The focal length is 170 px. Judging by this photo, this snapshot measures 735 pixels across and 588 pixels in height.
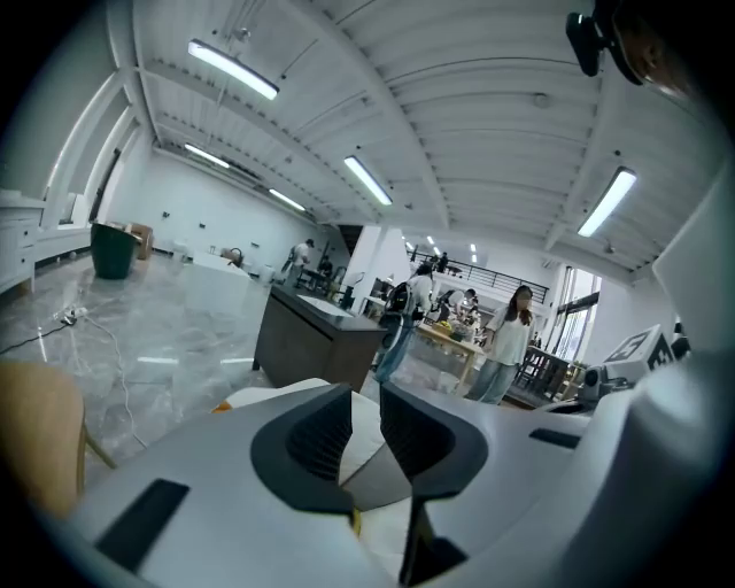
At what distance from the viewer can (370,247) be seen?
4.65m

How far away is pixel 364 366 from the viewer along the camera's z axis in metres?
1.12

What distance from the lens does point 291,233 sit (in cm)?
502.2

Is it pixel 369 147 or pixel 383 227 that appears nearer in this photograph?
pixel 369 147

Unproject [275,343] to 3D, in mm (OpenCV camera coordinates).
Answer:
(-622, 334, 1098)

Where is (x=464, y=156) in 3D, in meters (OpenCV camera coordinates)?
(1.217, -1.710, 1.626)

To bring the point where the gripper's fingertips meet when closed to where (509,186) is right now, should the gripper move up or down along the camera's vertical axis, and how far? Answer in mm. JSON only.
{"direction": "up", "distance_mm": 1513}

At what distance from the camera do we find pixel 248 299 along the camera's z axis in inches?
116.53

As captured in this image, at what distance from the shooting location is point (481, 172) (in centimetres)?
173.6

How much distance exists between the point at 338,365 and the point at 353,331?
205mm

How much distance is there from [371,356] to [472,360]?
1463mm

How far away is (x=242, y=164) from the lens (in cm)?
296.5

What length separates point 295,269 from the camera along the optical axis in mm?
4650

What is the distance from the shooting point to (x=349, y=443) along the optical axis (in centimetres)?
53.7

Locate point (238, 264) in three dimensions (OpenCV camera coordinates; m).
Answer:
(-2.103, -0.512, 2.485)

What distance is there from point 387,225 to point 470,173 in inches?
95.23

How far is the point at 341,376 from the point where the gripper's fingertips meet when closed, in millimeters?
933

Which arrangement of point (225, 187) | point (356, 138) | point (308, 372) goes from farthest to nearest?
1. point (225, 187)
2. point (356, 138)
3. point (308, 372)

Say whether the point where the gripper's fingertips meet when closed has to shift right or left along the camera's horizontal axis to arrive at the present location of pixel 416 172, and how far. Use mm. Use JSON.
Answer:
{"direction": "right", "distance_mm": 778}

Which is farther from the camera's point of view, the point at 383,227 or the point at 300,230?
the point at 300,230

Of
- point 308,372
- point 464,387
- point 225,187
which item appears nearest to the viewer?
point 308,372

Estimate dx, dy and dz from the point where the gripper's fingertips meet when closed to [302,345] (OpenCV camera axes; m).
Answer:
(-0.364, 0.229, 0.825)

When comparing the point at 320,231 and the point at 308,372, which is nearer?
the point at 308,372

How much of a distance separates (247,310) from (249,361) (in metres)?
1.38

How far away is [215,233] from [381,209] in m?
4.44

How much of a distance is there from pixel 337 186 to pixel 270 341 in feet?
11.10

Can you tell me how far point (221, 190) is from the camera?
3.30 metres
